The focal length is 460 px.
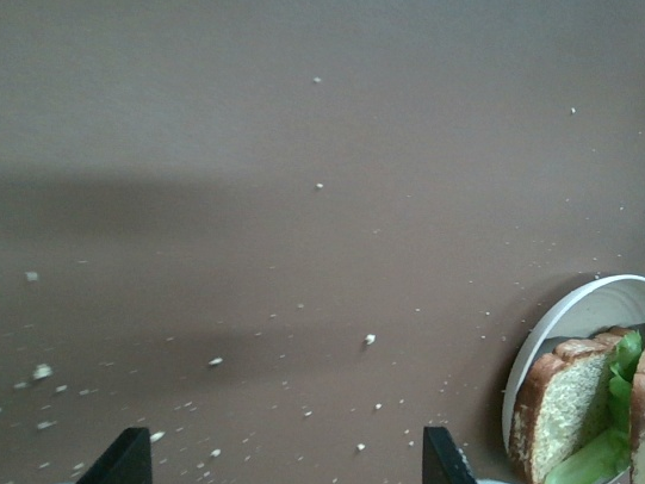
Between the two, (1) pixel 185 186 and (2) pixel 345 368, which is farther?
(2) pixel 345 368

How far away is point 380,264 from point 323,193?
0.201ft

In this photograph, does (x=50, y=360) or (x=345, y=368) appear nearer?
(x=50, y=360)

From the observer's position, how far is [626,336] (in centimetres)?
36.6

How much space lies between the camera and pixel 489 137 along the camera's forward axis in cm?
31.5

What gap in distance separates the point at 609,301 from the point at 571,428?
4.38 inches

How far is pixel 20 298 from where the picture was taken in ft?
0.724

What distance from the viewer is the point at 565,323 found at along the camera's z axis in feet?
1.198

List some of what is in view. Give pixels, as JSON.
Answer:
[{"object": "plate", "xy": [554, 323]}]

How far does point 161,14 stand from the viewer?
226mm

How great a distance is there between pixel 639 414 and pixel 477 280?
5.70 inches

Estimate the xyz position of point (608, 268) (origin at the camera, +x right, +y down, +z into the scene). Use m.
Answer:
(0.241, 0.023, 0.387)

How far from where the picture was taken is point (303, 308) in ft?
0.923

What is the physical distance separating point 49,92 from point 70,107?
0.010 meters

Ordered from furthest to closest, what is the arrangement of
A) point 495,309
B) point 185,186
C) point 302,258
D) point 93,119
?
1. point 495,309
2. point 302,258
3. point 185,186
4. point 93,119

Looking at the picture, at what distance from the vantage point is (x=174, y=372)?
25.6 cm

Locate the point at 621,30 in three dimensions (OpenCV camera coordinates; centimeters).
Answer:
(21.9, -15.5, 34.5)

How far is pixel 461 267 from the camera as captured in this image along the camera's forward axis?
1.066 feet
